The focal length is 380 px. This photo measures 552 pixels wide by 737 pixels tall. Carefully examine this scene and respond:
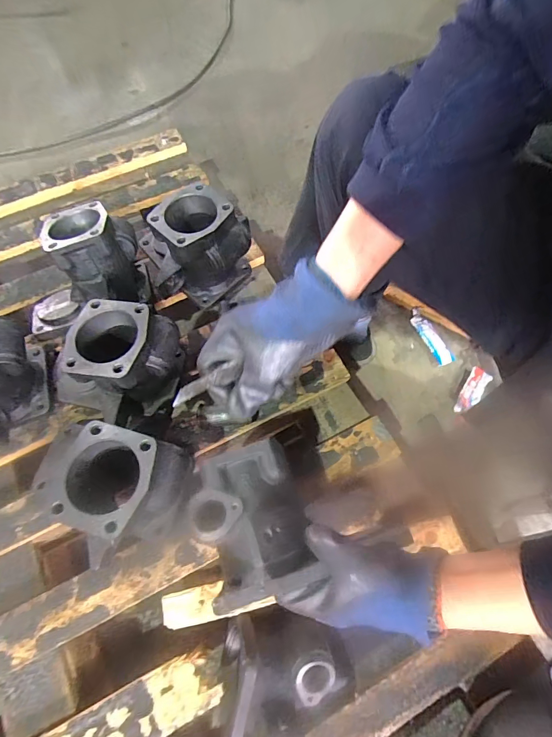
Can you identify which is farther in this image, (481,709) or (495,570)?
(481,709)

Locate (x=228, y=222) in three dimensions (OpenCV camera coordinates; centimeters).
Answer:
(-6.6, -20.1, 53.1)

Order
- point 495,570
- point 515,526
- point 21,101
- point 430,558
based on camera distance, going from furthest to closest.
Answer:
1. point 21,101
2. point 515,526
3. point 430,558
4. point 495,570

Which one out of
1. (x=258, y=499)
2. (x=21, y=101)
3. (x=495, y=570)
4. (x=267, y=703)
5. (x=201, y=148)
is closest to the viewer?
(x=495, y=570)

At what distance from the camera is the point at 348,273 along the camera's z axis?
0.910 ft

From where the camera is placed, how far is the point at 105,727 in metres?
0.404

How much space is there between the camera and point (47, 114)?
109.6cm

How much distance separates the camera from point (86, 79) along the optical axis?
1.068 m

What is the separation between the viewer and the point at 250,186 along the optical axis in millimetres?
920

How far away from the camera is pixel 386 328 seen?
0.752 m

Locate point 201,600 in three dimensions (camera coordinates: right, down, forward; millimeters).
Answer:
(-90, 277, 460)

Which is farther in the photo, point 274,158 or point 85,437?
point 274,158

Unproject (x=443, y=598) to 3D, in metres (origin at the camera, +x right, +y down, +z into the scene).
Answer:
(0.129, 0.178, 0.297)

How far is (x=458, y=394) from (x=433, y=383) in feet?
0.150

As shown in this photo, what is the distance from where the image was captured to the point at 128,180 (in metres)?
0.746

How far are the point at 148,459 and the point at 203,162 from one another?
80.6 cm

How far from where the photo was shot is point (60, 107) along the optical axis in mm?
1089

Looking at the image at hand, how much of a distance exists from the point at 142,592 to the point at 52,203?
67.0 cm

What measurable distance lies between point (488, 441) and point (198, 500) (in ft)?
1.702

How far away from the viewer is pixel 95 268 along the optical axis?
1.745ft

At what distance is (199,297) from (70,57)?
1076mm

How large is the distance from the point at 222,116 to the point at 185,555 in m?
1.042
